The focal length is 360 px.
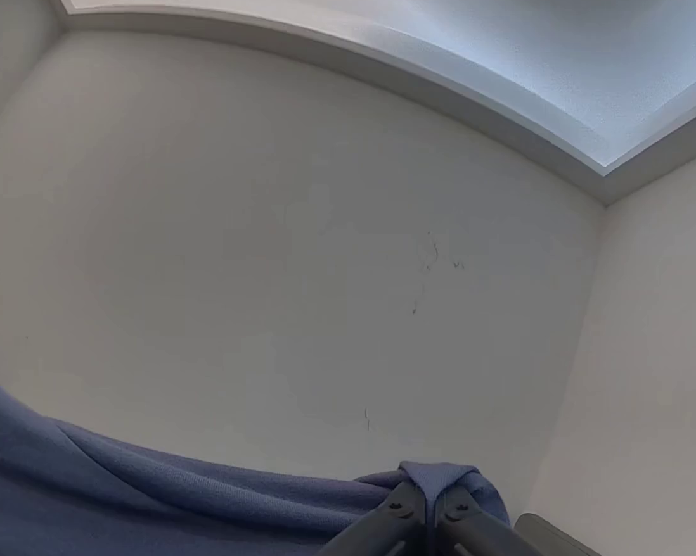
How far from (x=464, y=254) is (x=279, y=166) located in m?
0.740

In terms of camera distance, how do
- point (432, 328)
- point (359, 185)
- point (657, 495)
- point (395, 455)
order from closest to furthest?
point (657, 495) < point (395, 455) < point (432, 328) < point (359, 185)

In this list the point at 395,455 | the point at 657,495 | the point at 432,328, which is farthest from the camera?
the point at 432,328

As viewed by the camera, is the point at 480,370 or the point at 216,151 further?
the point at 216,151

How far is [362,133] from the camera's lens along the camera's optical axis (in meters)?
1.348

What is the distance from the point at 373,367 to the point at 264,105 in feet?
3.600

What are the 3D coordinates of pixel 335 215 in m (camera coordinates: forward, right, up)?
(1.251, -0.046, 0.216)

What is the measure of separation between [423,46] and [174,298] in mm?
1394

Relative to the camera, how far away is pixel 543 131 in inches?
49.25

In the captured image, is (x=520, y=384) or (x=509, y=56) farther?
(x=509, y=56)

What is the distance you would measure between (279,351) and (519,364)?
2.721 feet

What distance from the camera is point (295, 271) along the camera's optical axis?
3.916ft

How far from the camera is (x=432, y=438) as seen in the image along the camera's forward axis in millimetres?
1074

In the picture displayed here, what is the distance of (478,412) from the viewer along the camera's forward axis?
3.615 ft

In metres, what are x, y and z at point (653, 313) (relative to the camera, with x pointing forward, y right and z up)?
(0.846, 0.946, -0.076)

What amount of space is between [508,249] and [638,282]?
502 millimetres

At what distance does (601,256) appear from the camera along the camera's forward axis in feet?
4.123

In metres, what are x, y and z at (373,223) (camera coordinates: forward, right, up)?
(1.251, 0.085, 0.191)

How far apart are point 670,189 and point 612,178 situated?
0.912 ft

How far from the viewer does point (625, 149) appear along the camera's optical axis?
1163 mm

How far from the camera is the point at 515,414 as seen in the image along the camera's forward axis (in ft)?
3.618

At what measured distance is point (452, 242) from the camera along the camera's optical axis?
125.0 centimetres
